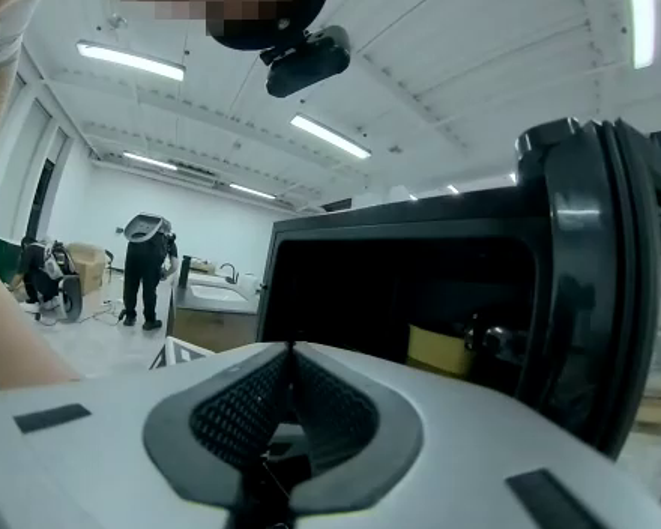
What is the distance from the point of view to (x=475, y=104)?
1.90 metres

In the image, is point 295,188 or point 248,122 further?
point 295,188

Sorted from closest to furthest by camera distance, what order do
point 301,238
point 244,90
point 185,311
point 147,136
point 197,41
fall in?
point 301,238
point 185,311
point 197,41
point 244,90
point 147,136

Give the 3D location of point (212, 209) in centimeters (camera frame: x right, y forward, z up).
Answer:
(-259.2, 445.1, 117.3)

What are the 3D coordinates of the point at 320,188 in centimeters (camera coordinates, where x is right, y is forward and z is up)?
(-19.5, 487.3, 169.3)

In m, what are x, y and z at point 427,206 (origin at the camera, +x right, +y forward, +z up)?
(0.074, 0.164, 0.042)

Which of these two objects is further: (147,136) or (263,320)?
(147,136)

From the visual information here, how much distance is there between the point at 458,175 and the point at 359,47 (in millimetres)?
2774

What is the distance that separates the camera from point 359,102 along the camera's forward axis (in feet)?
7.13

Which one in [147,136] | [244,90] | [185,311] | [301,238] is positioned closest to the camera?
[301,238]

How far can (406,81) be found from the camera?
178.1 cm

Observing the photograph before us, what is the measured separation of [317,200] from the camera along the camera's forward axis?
4.75 meters

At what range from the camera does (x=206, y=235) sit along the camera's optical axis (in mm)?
4465

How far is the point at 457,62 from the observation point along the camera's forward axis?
142.0cm

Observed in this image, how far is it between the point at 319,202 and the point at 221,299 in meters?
4.07

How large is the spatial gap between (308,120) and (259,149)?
68.22 inches

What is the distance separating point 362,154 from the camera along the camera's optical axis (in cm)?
277.9

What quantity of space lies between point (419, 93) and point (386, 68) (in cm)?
49.2

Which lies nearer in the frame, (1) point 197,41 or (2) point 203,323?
(2) point 203,323

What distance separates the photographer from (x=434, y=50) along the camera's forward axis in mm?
1347

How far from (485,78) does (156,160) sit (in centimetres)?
561.2

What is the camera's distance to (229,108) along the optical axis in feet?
7.91

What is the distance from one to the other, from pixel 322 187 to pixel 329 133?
8.147 ft
